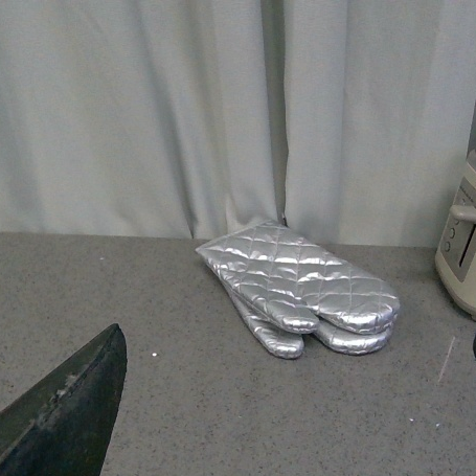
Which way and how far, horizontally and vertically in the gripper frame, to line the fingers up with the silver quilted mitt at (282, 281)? right 25 millimetres; down 230 millimetres
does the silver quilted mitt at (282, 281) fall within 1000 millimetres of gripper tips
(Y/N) Y
